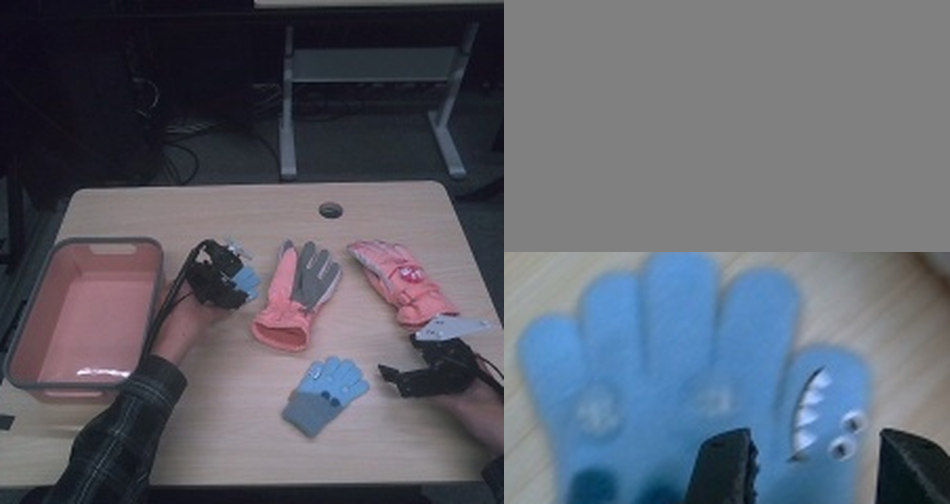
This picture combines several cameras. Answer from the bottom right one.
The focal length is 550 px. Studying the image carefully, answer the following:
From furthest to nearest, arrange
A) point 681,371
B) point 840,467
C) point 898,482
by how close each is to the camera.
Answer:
point 681,371, point 840,467, point 898,482

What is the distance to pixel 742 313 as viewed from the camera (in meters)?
0.149

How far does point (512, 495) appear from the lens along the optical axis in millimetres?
144

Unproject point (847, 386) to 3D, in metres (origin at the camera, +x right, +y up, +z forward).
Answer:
(0.030, -0.002, 0.132)

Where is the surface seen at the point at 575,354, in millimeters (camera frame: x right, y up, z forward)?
(-41, 6, 154)

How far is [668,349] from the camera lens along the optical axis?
14.8 centimetres

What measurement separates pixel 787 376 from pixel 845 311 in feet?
0.085

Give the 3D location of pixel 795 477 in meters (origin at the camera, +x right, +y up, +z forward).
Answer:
(0.016, -0.023, 0.125)

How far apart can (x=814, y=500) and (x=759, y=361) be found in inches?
1.52

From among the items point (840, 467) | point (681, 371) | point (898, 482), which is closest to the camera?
point (898, 482)

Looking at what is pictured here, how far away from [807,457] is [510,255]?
0.108 metres

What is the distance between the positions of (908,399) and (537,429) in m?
0.097

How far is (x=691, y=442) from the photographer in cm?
13.9

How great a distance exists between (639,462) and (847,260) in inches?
3.07

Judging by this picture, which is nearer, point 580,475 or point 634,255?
point 580,475

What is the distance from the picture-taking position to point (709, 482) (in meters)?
0.083

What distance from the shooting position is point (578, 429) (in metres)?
0.147

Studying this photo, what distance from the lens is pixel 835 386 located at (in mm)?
132

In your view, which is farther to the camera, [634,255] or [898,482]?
[634,255]

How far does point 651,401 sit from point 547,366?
0.032 m

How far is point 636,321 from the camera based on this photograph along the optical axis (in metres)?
0.154

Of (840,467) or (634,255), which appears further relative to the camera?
(634,255)

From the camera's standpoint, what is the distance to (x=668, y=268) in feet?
0.516
